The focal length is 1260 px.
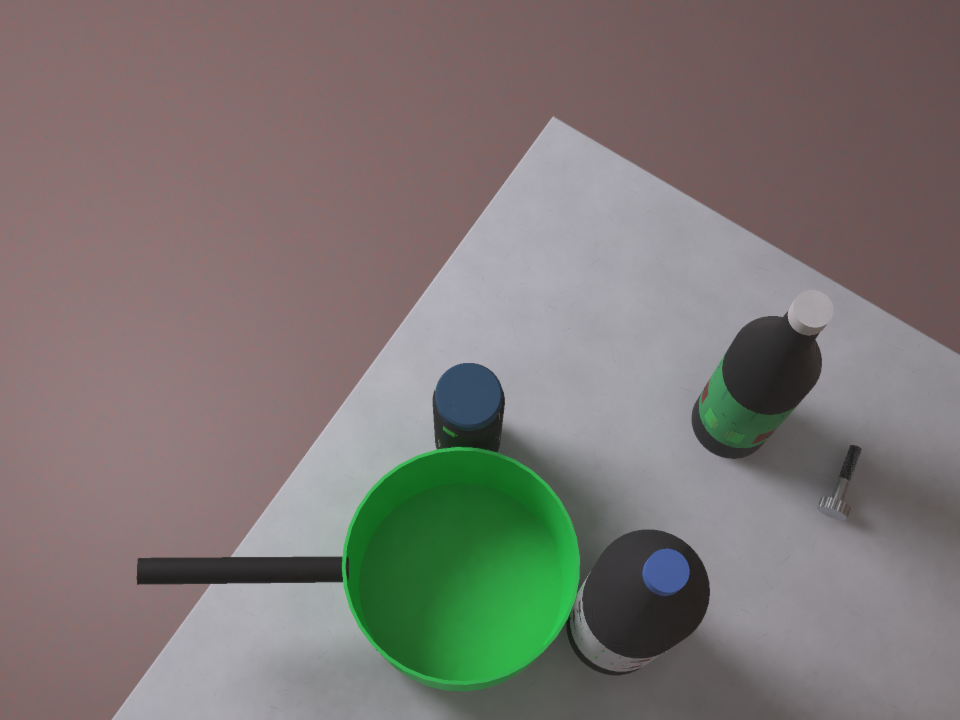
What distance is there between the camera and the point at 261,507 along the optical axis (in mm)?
1939

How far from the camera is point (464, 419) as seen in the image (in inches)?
41.64

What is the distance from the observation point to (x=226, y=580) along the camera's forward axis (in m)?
1.035

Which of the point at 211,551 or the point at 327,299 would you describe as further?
the point at 327,299

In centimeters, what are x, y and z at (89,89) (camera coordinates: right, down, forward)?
(-67.4, -46.7, 217.0)

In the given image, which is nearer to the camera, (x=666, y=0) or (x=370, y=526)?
(x=370, y=526)

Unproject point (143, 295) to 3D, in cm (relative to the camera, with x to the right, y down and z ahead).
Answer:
(-54.9, -10.5, 204.9)

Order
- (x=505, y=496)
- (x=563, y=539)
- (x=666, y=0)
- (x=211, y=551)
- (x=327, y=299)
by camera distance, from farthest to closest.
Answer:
(x=666, y=0)
(x=327, y=299)
(x=211, y=551)
(x=505, y=496)
(x=563, y=539)

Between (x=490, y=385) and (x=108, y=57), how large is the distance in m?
1.413

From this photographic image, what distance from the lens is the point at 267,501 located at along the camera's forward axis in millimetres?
1942

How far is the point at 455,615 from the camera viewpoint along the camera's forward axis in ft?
3.774

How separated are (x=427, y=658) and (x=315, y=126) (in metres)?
1.240

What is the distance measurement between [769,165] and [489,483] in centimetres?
117.2

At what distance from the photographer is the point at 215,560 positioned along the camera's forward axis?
1.035 metres

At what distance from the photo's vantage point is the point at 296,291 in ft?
6.744

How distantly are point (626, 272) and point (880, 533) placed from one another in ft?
1.151

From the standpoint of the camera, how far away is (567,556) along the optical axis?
1112 mm

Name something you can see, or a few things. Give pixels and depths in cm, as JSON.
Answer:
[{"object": "bottle", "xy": [762, 378], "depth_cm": 101.7}, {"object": "bolt", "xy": [841, 488], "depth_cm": 117.8}]
